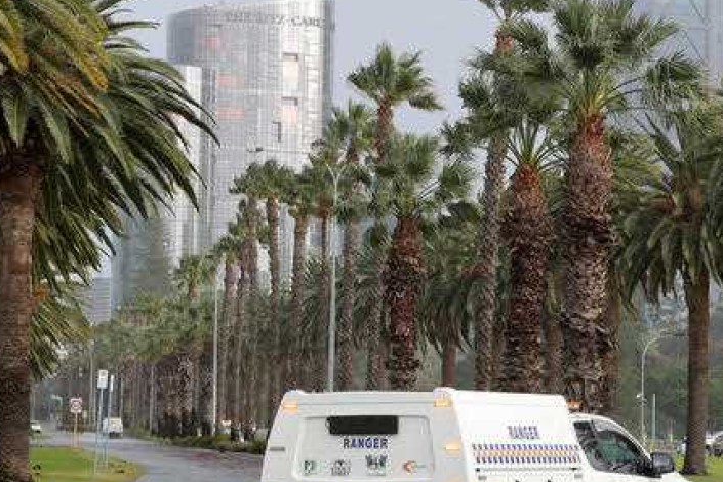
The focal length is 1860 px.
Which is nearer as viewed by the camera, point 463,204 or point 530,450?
point 530,450

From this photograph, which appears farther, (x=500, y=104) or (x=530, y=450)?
(x=500, y=104)

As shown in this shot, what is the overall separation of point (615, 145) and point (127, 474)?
1743 cm

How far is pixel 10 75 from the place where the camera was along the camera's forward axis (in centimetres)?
3438

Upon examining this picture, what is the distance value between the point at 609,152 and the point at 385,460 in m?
28.2

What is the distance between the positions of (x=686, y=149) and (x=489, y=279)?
823cm

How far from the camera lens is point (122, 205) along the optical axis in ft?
128

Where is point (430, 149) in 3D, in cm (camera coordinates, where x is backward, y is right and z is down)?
(-6651, 244, -326)

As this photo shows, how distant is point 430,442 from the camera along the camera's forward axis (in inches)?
617

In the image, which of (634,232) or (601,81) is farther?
(634,232)

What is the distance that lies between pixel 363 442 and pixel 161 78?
76.3ft

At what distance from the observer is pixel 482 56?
49833 mm

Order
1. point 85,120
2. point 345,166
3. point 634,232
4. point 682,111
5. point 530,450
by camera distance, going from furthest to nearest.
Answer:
1. point 345,166
2. point 634,232
3. point 682,111
4. point 85,120
5. point 530,450

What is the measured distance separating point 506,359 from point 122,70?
1597cm

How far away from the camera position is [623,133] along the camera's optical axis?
49.7m

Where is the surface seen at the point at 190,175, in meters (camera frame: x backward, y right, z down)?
(-39.08, -3.60, -1.37)

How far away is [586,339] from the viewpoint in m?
41.6

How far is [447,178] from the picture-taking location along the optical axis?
65620 mm

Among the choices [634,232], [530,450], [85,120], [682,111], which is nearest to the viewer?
[530,450]

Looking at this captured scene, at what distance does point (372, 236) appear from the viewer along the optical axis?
73.2m

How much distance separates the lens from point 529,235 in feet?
161

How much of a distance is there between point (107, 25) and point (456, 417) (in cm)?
2410

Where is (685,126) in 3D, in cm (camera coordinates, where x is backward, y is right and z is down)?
(-5129, 881, -310)
